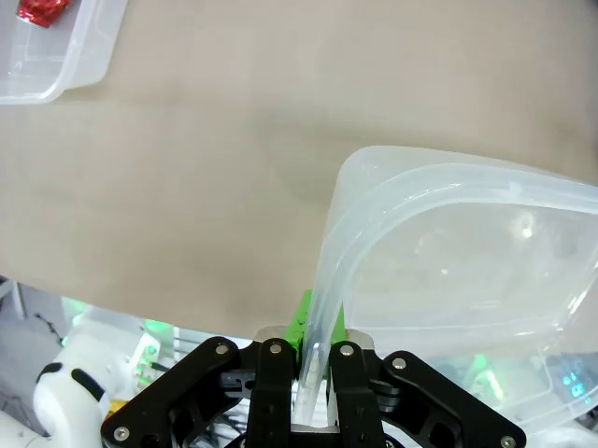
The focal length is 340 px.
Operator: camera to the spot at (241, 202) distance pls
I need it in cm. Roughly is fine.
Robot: 34
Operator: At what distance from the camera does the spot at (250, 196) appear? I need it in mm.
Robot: 341
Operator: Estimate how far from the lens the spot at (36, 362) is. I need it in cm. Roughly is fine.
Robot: 139
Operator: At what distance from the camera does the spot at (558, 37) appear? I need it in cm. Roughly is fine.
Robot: 28
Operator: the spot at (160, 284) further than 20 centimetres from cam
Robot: Yes.
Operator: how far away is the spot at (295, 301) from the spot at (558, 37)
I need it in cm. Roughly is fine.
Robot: 47
